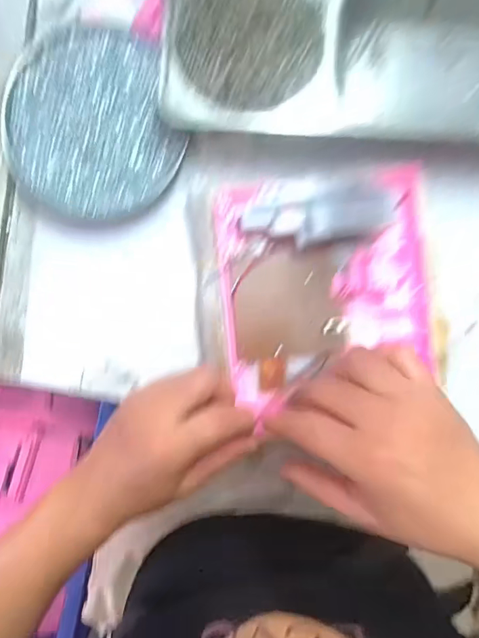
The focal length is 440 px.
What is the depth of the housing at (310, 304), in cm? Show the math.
Edge pixels: (238, 184), (267, 412)
Actual span: about 15.2 cm
Span in the image = sqrt((267 - 238)^2 + (412 - 184)^2) = 230 px
Distance from the camera = focal length * actual span / span in the image = 440 * 15.2 / 230 = 29.1 cm
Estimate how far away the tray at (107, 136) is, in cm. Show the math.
Edge pixels: (98, 22), (98, 226)
Actual span: about 15.0 cm
Span in the image = 226 - 22 = 204 px
Distance from the camera = focal length * actual span / span in the image = 440 * 15.0 / 204 = 32.4 cm
